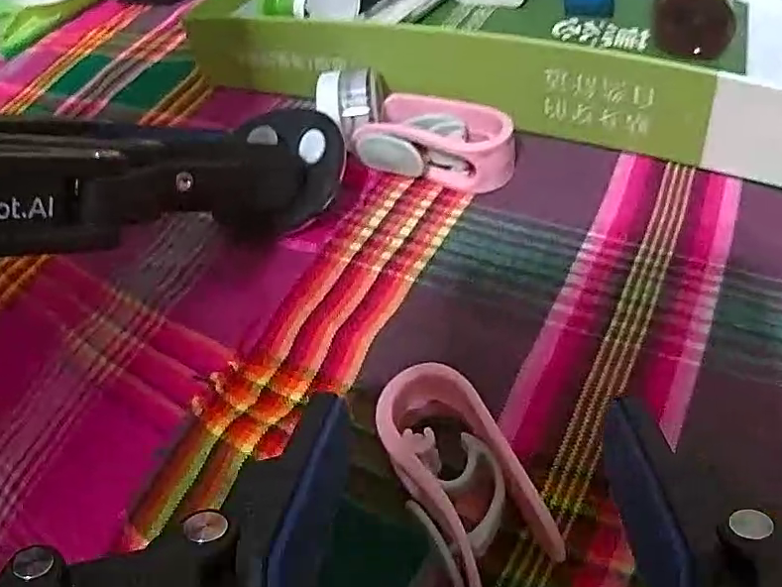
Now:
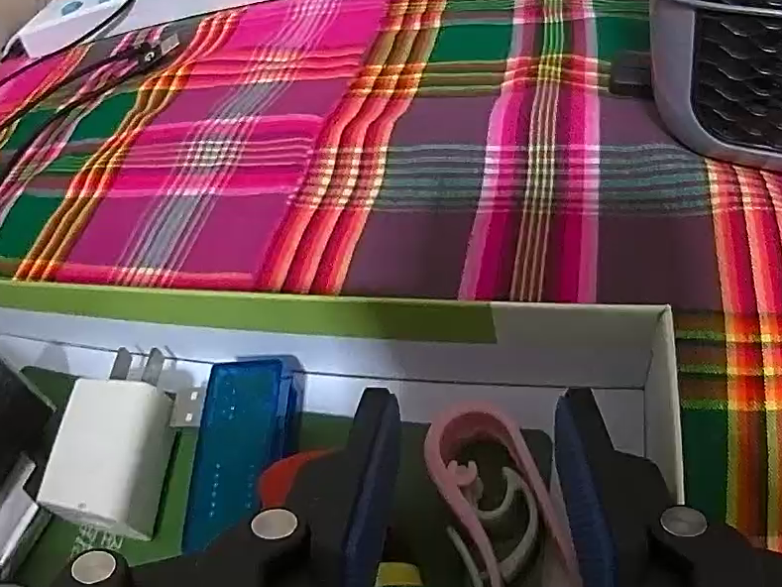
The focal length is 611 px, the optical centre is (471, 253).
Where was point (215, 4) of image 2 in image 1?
out of view
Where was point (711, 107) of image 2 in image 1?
out of view
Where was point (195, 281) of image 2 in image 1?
out of view
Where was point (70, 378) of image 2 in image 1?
out of view
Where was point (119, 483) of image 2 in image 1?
out of view
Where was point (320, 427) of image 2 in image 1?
out of view
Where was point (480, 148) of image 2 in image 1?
out of view
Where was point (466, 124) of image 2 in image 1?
out of view
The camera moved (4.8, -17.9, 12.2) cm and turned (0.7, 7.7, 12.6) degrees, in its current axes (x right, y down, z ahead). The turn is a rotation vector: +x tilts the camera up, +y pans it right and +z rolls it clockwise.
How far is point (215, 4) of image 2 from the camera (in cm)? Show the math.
Match in image 1: out of view, so can't triangulate
Depth ≈ 33.7 cm
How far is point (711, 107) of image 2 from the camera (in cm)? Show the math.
Match in image 1: out of view, so can't triangulate
Depth ≈ 17.0 cm
